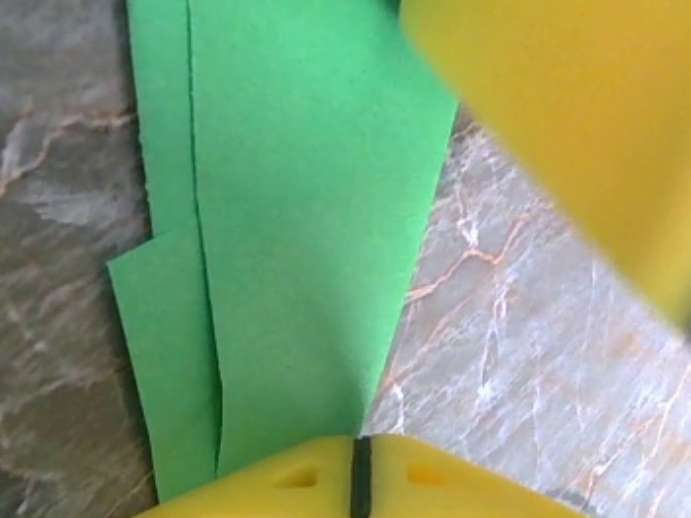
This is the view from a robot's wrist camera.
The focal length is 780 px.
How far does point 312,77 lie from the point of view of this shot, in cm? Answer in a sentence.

That's 6.7 centimeters.

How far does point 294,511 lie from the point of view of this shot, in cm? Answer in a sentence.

That's 7.4 centimeters.

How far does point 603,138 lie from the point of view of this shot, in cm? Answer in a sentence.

That's 5.6 centimeters.

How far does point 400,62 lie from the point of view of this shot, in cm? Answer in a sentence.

That's 7.4 centimeters.

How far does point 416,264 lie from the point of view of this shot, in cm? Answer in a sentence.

That's 9.5 centimeters.

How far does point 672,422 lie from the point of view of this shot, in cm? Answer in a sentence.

That's 23.3 centimeters.

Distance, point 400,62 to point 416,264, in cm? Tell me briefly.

Estimated: 2.9 centimeters.

